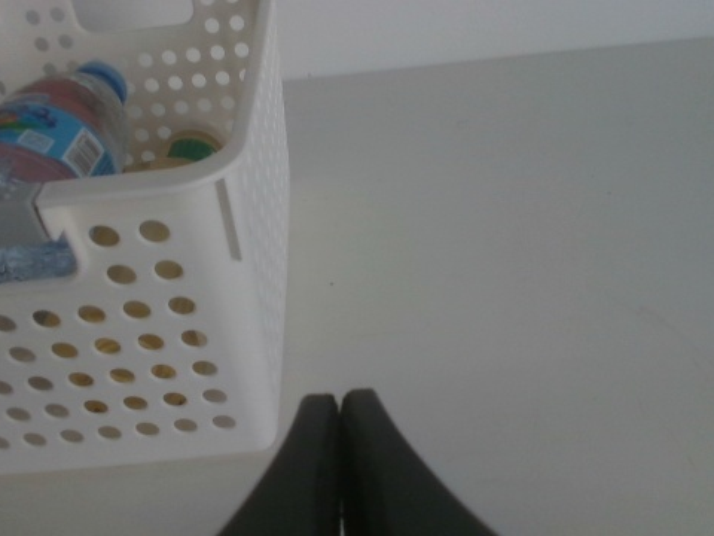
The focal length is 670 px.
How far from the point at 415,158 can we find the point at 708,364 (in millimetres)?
229

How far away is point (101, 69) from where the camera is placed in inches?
16.69

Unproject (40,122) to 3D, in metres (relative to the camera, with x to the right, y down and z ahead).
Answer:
(-0.151, -0.069, 0.317)

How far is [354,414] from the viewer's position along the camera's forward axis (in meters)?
0.107

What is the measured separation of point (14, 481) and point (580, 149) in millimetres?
383

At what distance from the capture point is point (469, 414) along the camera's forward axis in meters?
0.295

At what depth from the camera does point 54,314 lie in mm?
233

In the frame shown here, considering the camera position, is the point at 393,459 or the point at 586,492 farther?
the point at 586,492

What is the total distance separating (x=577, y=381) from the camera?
0.305 meters

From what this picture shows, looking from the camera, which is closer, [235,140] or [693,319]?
[235,140]

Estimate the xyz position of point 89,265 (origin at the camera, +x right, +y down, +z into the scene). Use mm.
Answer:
(-87, -1, 216)

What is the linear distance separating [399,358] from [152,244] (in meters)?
0.151

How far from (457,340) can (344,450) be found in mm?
241

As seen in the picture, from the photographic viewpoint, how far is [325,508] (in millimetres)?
84

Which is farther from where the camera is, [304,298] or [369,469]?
[304,298]

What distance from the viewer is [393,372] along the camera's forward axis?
0.318m

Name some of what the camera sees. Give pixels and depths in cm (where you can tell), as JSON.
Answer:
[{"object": "blue-capped water bottle", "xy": [37, 134]}, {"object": "yellow-liquid bottle", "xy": [192, 146], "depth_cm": 43.2}]

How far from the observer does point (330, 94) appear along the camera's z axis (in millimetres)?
545
